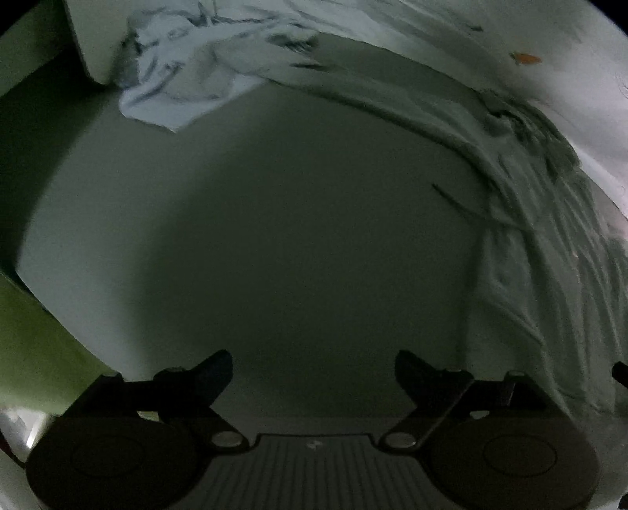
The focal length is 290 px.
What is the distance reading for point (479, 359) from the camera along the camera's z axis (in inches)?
7.20

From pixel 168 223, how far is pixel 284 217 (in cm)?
8.8

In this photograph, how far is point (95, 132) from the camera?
0.776 ft

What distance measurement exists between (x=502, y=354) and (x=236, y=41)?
46.7 centimetres

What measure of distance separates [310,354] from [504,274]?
18.2cm

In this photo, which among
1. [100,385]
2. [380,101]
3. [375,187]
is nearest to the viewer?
[100,385]

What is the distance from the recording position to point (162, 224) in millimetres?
195

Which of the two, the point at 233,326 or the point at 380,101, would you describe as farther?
the point at 380,101

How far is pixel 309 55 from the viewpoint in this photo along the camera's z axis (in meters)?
0.355

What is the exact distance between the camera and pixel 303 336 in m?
0.175

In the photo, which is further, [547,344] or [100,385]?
[547,344]

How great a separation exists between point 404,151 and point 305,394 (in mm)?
243

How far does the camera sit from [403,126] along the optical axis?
11.59 inches

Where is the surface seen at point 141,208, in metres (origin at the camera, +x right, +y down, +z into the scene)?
(-0.141, -0.057, 0.198)

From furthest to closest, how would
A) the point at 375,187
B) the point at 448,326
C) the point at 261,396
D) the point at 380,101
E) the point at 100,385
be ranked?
the point at 380,101 > the point at 375,187 > the point at 448,326 > the point at 261,396 > the point at 100,385

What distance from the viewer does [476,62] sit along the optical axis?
0.420 metres

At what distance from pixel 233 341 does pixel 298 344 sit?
4.0cm

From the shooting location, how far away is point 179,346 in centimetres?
16.2

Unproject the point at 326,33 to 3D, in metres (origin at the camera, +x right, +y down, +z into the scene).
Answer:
(0.020, -0.500, 0.434)

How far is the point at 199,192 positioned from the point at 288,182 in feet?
0.236

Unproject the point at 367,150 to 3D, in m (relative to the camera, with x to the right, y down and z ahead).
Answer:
(0.049, -0.123, 0.257)

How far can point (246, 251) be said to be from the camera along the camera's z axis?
194mm

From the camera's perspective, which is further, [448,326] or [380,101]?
[380,101]
